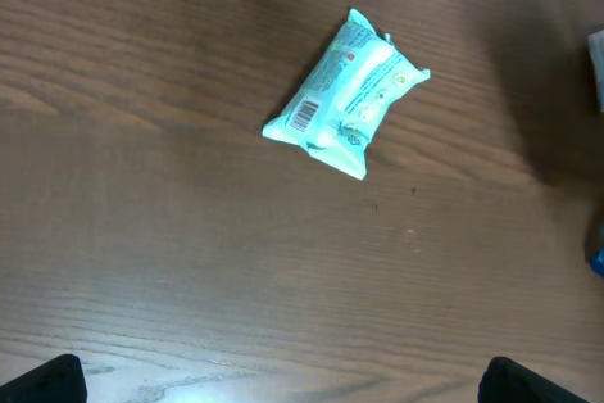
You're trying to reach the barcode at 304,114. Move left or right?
Right.
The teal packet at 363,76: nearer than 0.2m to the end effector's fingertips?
No.
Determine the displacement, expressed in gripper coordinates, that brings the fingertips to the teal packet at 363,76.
Right: 0.063m / up: 0.039m / forward: 0.266m.
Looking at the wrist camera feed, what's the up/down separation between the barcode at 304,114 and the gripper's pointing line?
Up: 0.014m.
